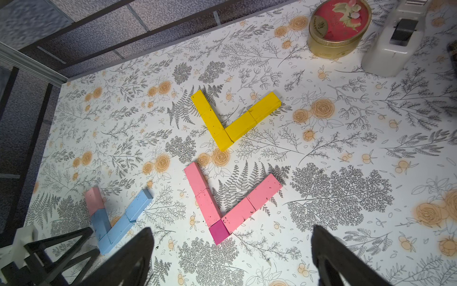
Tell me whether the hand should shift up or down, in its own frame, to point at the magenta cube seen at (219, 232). down
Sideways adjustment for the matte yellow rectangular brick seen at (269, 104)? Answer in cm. 7.5 right
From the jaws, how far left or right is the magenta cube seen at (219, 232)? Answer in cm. 2.2 left
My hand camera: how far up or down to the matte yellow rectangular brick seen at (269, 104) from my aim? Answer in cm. 0.9 up
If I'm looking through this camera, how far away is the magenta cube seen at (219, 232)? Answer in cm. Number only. 29.0
